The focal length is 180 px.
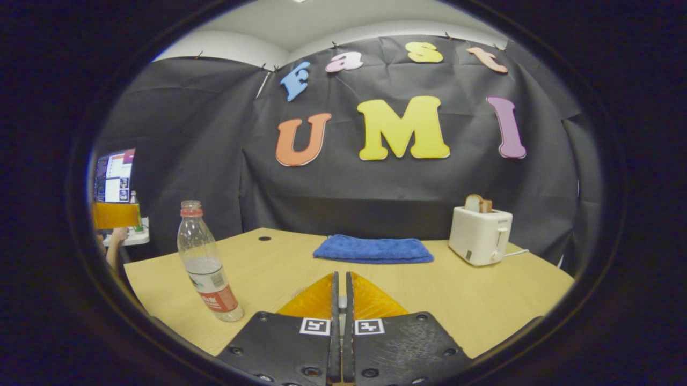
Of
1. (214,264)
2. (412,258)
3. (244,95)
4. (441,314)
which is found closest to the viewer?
(214,264)

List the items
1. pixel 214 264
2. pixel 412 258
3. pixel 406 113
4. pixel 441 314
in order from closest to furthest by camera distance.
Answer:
1. pixel 214 264
2. pixel 441 314
3. pixel 412 258
4. pixel 406 113

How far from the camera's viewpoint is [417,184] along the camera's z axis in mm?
600

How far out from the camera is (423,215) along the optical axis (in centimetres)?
61.6

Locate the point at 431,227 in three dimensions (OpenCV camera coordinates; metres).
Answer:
(0.349, 0.080, 0.617)

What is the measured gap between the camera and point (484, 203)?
1.270ft

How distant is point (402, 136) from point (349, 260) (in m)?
0.536

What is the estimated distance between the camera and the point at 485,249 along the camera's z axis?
32.9 centimetres

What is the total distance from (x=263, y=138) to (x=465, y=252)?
1.058m

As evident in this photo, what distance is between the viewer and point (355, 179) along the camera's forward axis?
702mm

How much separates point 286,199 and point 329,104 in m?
0.569

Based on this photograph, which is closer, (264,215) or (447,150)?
(447,150)

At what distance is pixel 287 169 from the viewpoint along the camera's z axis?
80.9 cm

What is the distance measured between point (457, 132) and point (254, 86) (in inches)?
44.61

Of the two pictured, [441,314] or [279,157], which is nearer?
[441,314]

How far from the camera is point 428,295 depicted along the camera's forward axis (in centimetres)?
28.4

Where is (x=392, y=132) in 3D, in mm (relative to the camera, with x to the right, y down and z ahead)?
(203, -339, 610)

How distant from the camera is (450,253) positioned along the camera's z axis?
0.478m

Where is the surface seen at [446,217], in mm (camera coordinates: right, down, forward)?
(399, 35, 580)

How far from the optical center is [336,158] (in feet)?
2.393

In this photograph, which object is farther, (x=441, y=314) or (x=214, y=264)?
(x=441, y=314)

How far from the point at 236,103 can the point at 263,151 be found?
426 mm

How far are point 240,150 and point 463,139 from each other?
1088 mm
